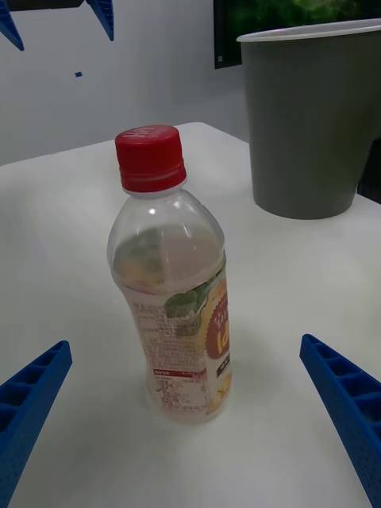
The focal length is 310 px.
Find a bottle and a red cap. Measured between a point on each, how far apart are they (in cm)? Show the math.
Bottle: at (170, 262), depth ≈ 15.4 cm
Red cap: at (150, 157), depth ≈ 13.3 cm
Offset across the image ≈ 4.6 cm
Depth offset = 15.4 - 13.3 = 2.1 cm
Distance = √(offset across the image² + depth offset²) = √(4.6² + 2.1²) = 5.1 cm
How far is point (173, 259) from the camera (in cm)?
15.4
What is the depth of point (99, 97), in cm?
158.4
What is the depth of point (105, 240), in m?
0.470
